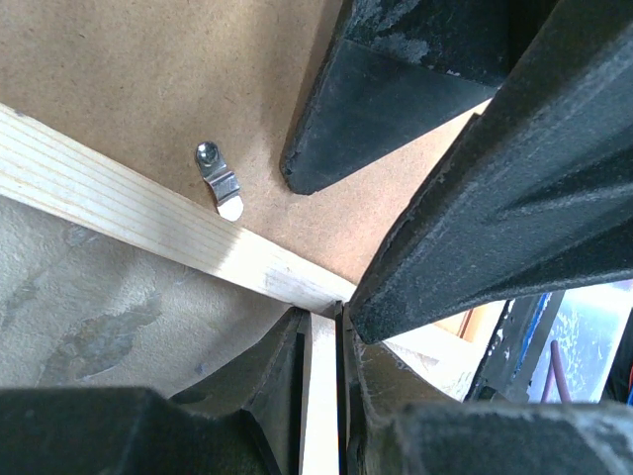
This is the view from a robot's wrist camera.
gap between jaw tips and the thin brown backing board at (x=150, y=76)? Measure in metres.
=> approx 0.089 meters
